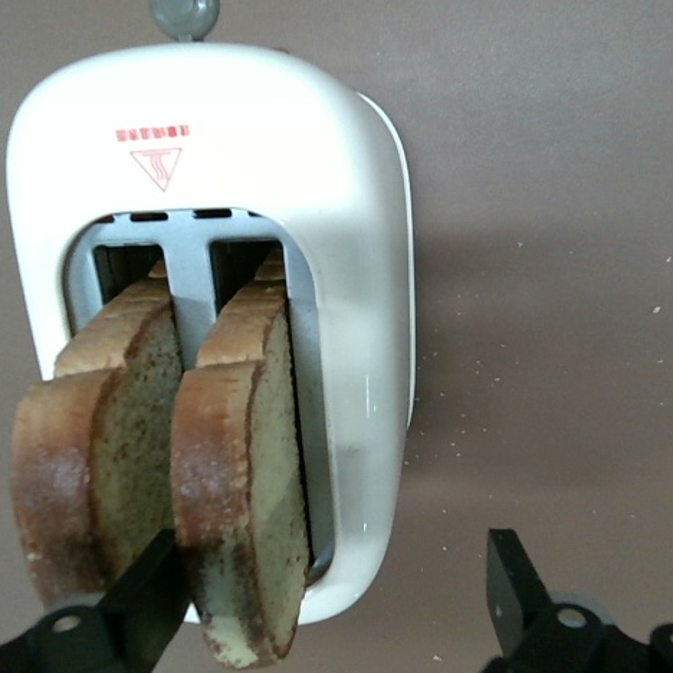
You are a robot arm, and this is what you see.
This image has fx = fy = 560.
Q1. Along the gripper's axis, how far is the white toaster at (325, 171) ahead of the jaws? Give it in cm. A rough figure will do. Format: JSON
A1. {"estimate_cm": 2}

